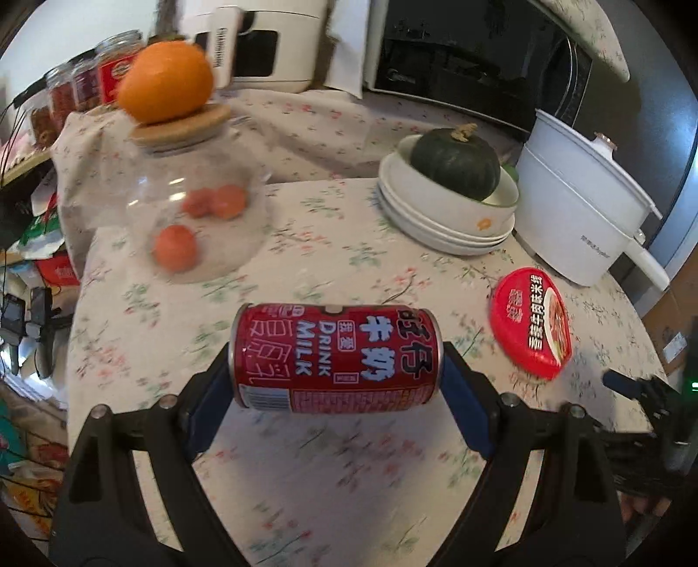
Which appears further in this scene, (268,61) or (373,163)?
(373,163)

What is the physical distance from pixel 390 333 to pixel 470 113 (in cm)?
41.2

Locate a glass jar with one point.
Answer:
(192, 210)

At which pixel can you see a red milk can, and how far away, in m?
(336,358), 0.096 m

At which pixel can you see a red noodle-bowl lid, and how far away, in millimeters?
(530, 323), 194 millimeters

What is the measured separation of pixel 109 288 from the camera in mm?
182

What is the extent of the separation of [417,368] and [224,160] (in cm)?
19.3

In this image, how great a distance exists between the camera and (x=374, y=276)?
23.9cm

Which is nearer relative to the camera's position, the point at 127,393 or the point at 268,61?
the point at 127,393

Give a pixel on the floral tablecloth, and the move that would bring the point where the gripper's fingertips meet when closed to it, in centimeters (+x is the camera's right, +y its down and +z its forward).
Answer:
[332,471], offset (-0.3, 8.3, -0.1)

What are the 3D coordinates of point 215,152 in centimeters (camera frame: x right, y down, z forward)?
(-9.1, -9.1, 17.1)

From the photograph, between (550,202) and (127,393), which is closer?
(127,393)

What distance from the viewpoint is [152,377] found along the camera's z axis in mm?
146

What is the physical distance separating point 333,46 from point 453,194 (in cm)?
34.7

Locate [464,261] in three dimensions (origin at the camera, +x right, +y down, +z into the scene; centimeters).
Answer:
(13.7, -1.5, 26.7)

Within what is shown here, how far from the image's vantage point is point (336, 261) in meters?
0.244

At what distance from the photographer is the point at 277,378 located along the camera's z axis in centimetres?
9.4

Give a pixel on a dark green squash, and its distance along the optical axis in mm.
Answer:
(456, 162), 222 mm

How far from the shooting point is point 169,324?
0.176 m

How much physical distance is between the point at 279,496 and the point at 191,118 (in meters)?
0.254

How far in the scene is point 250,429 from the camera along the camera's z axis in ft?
0.459

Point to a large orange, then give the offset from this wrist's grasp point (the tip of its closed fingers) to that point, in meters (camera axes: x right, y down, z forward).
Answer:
[166,83], offset (-0.114, -0.163, -0.014)

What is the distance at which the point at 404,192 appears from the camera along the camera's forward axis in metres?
0.248
